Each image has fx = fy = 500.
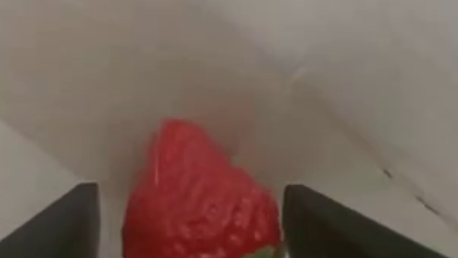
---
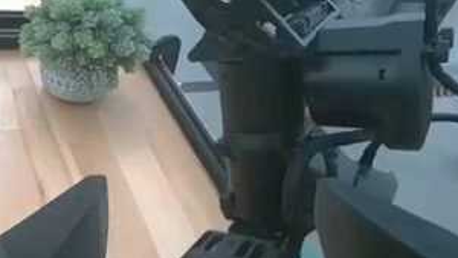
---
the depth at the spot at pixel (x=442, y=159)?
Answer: Approx. 253.5 cm.
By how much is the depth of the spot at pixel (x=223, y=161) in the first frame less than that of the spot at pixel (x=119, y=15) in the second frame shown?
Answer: 44.3 cm.
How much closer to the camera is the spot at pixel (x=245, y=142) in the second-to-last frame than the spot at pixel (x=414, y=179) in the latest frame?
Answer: 222.0 cm.
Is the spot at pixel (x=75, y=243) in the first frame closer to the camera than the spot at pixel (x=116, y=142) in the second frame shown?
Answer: Yep.
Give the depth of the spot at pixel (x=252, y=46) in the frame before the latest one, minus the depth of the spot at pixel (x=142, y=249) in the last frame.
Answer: -36.7 cm.
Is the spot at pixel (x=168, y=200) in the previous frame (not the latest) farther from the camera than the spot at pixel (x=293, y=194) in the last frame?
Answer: Nope.
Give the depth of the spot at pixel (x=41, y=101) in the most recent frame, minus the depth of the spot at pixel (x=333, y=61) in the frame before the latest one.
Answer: 47.9 cm.
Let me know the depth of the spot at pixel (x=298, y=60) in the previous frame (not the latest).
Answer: Approx. 10.8 cm.
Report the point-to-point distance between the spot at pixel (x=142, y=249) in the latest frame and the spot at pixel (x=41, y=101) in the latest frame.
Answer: Approx. 24.0 cm.
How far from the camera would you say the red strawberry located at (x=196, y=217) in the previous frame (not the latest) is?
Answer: Approx. 9.4 cm.
